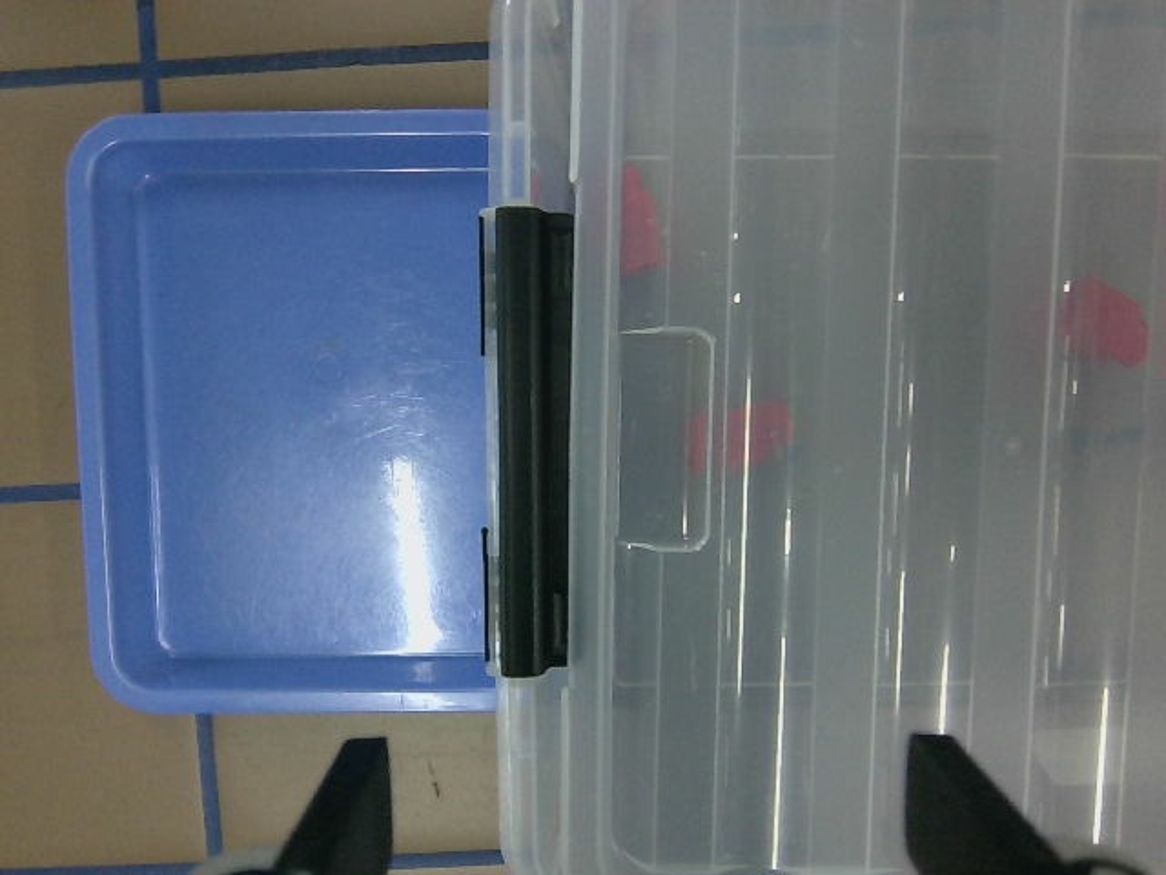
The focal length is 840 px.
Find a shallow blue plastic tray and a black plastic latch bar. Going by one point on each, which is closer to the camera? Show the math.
Shallow blue plastic tray: pixel (281, 418), depth ≈ 49.0 cm
Black plastic latch bar: pixel (532, 237), depth ≈ 31.4 cm
Compare the depths: 31.4 < 49.0
Closer to the camera: black plastic latch bar
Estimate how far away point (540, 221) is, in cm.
31.5
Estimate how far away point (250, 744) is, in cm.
50.4
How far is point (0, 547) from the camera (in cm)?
49.8
